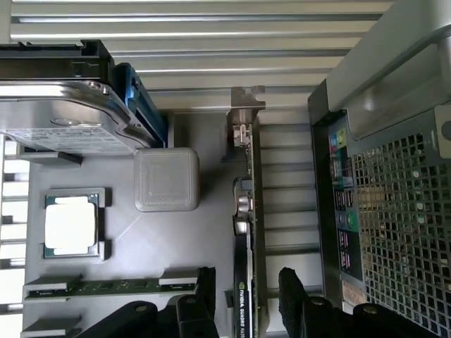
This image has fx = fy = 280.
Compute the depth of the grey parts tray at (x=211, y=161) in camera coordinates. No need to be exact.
27 cm
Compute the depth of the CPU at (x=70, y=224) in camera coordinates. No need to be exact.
24 cm
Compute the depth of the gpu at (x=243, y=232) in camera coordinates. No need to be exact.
19 cm
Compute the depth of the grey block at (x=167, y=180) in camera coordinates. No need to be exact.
12 cm
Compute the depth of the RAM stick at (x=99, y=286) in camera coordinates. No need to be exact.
23 cm
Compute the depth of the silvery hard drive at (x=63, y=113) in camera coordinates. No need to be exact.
14 cm
